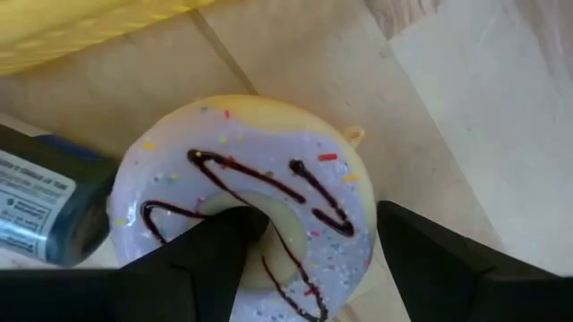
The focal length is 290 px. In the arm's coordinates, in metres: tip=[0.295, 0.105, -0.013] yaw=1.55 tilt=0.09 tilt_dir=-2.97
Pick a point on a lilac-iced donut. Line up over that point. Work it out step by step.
Lilac-iced donut: pixel (246, 201)
Spot straight below the gripper: (314, 211)
Error right in the image ≈ -0.021 m
Error up in the image ≈ 0.014 m
Image right, in the arm's axes = (cos(yaw), sin(yaw)) = (cos(1.55), sin(1.55)) = (0.021, 1.000)
Image up, in the arm's axes = (-sin(yaw), cos(yaw)) = (-1.000, 0.021)
Move = error right × image right + error up × image up = -0.021 × (0.021, 1.000) + 0.014 × (-1.000, 0.021) = (-0.014, -0.021) m
Goal = tip + move = (0.295, 0.105) + (-0.014, -0.021) = (0.281, 0.084) m
Length of the move = √((-0.014)² + (-0.021)²) = 0.025 m
Lined up before moving (within 0.02 m)? 0.025 ≥ 0.02, so no
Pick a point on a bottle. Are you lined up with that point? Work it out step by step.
Bottle: pixel (40, 210)
Spot straight below the gripper: (314, 211)
Error right in the image ≈ -0.071 m
Error up in the image ≈ 0.016 m
Image right, in the arm's axes = (cos(yaw), sin(yaw)) = (cos(1.55), sin(1.55)) = (0.021, 1.000)
Image up, in the arm's axes = (-sin(yaw), cos(yaw)) = (-1.000, 0.021)
Move = error right × image right + error up × image up = -0.071 × (0.021, 1.000) + 0.016 × (-1.000, 0.021) = (-0.017, -0.071) m
Goal = tip + move = (0.295, 0.105) + (-0.017, -0.071) = (0.278, 0.034) m
Length of the move = √((-0.017)² + (-0.071)²) = 0.073 m
Lined up (within 0.02 m)? 0.073 ≥ 0.02, so no
